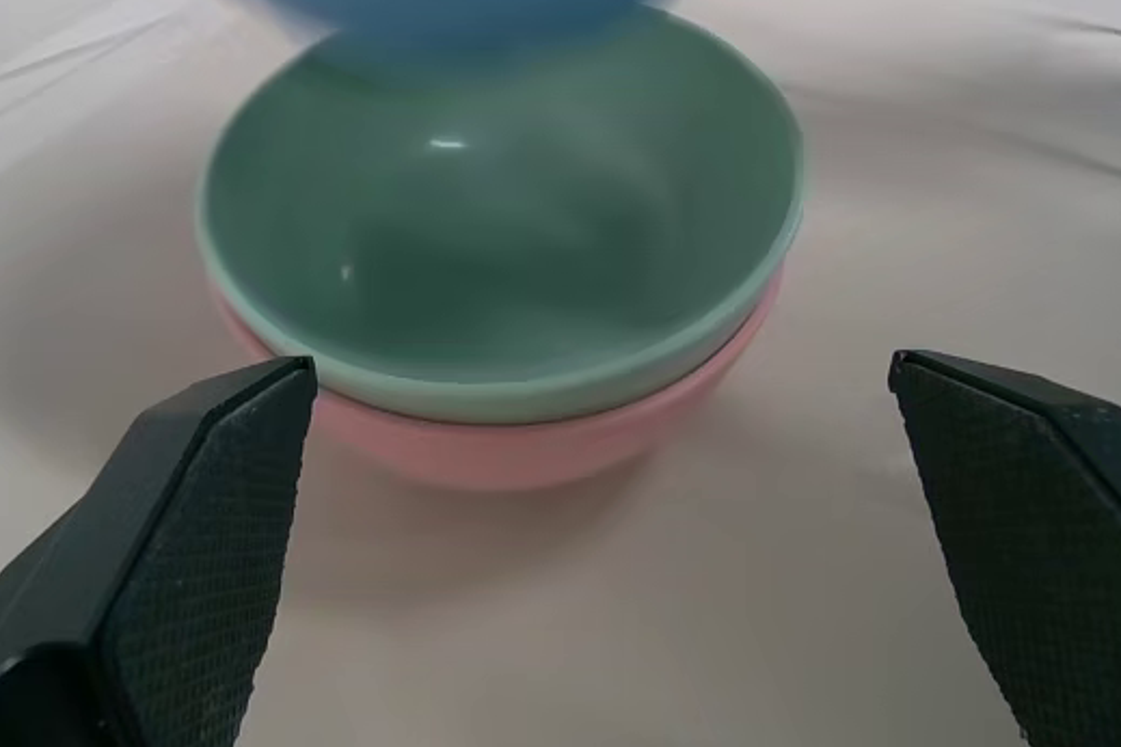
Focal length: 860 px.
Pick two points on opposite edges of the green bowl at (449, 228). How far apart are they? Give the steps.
Actual span ≈ 12.8 cm
Edge pixels: (205, 251), (803, 197)
Apparent span = sqrt((803 - 205)^2 + (251 - 197)^2) = 600 px
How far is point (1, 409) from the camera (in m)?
0.22
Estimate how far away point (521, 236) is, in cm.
25.2
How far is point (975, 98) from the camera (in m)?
0.34
